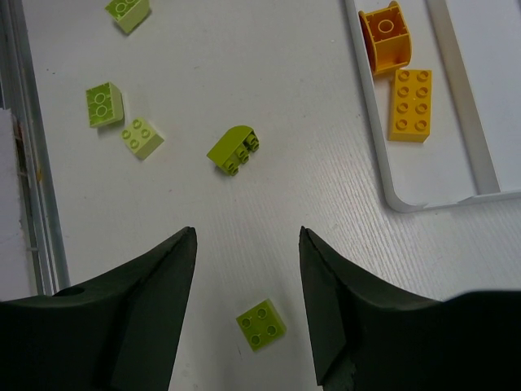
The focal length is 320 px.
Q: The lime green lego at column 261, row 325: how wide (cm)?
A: 3.3 centimeters
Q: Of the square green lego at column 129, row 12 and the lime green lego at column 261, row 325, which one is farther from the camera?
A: The square green lego
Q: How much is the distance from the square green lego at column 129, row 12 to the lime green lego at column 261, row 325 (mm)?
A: 375 millimeters
